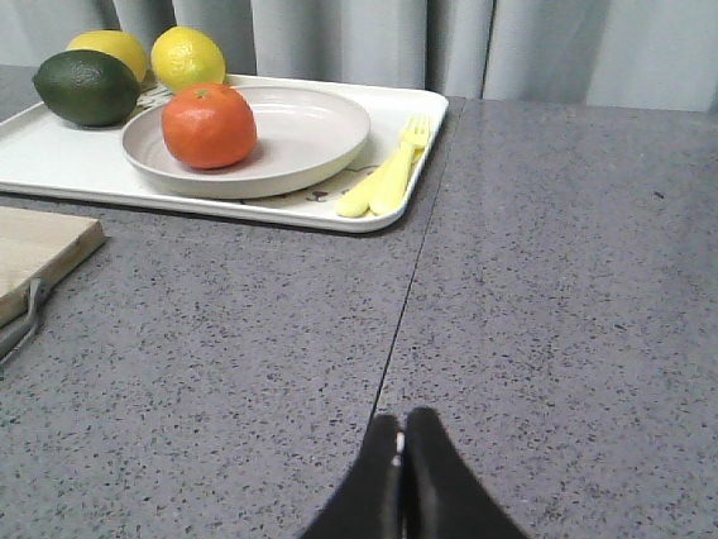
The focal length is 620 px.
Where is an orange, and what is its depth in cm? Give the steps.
Location: (209, 124)
Edges: (164, 132), (254, 119)
Span in the image = √((254 - 164)² + (132 - 119)²) = 91 px
True span ≈ 6.8 cm
Distance = focal length × true span / span in the image = 620 × 6.8 / 91 = 46.3 cm
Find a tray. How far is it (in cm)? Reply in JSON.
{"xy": [63, 157], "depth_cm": 52.8}
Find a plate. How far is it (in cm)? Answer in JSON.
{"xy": [310, 133], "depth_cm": 57.3}
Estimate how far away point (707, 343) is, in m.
0.35
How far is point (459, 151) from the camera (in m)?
0.55
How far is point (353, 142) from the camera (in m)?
0.55
